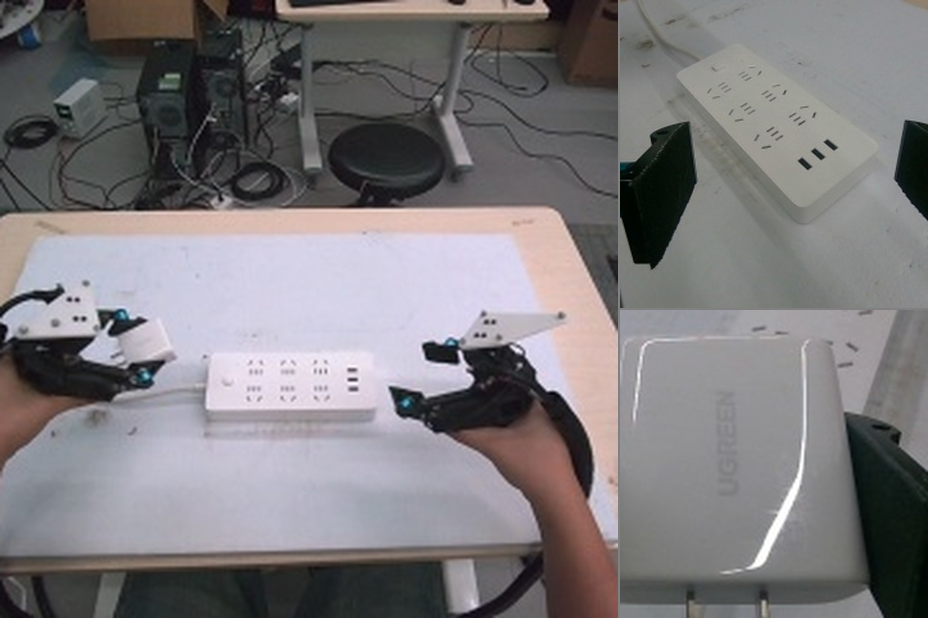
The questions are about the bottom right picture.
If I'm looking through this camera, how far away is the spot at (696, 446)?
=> 3.6 in
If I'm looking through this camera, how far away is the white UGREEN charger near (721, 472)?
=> 3.6 in
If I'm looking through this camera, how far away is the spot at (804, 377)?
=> 4.1 in
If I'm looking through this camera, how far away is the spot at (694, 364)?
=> 3.9 in
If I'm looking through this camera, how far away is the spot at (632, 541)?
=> 3.3 in
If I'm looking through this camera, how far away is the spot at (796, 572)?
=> 3.4 in
